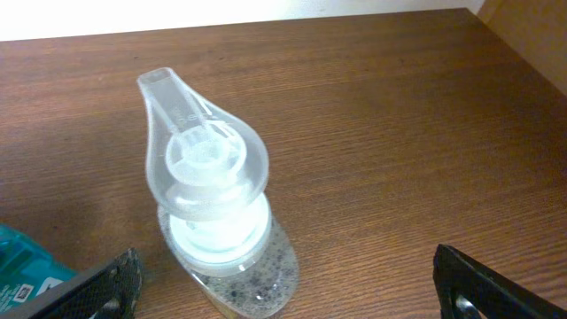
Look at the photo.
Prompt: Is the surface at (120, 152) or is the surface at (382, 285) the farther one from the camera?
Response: the surface at (120, 152)

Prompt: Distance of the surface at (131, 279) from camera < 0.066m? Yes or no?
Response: no

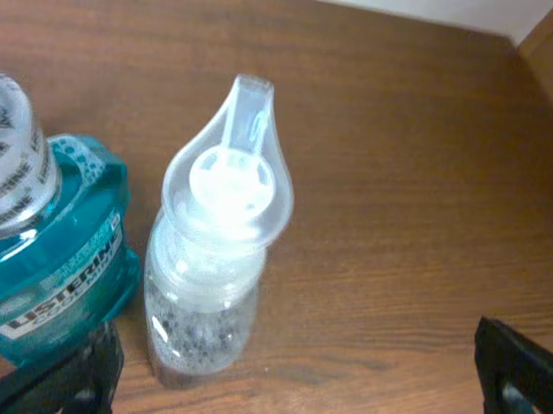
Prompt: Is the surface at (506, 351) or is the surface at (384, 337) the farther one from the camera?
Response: the surface at (384, 337)

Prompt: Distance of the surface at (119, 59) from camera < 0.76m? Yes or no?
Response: yes

